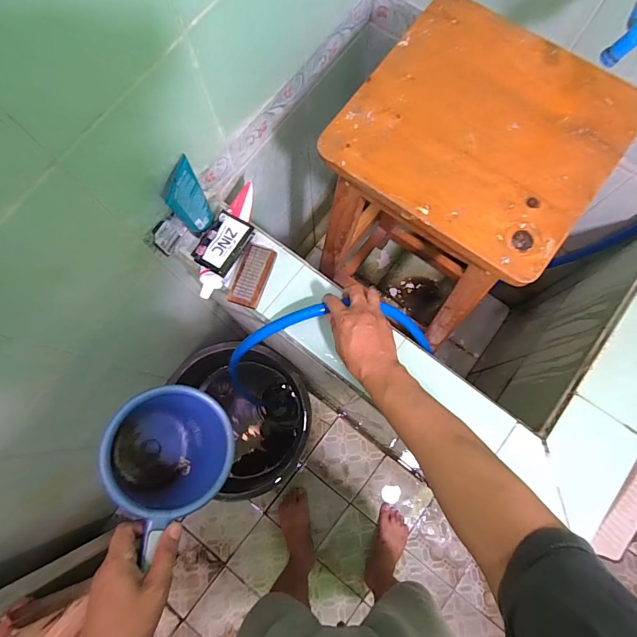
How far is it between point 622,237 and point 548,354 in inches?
10.68

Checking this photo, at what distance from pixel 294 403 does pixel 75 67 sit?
2.958 feet

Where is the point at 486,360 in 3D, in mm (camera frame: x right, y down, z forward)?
(512, 133, 1183)

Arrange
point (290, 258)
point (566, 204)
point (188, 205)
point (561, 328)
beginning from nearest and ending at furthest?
point (566, 204) < point (188, 205) < point (290, 258) < point (561, 328)

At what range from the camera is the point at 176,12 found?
0.419 m

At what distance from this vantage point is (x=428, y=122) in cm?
47.6

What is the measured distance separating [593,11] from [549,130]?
8.60 inches

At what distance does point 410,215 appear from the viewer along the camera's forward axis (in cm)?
45.1

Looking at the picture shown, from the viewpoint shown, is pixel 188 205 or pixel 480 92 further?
pixel 188 205

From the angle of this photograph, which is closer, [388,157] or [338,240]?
[388,157]

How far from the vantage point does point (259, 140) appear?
0.686m

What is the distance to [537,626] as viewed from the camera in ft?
0.864

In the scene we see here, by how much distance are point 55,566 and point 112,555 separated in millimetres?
743

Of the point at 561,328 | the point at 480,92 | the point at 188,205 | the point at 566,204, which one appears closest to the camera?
the point at 566,204

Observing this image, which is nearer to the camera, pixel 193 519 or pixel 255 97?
pixel 255 97

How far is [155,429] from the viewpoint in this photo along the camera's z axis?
52.8cm

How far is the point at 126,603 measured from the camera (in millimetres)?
328

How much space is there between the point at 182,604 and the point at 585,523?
4.150ft

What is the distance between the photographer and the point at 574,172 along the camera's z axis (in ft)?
1.494

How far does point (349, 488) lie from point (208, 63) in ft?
3.911

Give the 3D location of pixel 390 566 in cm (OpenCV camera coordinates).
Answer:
(21.1, 73.7, 110.3)

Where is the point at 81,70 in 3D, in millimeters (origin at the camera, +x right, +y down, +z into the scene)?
(-223, -230, 369)

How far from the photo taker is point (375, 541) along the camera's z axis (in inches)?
48.17
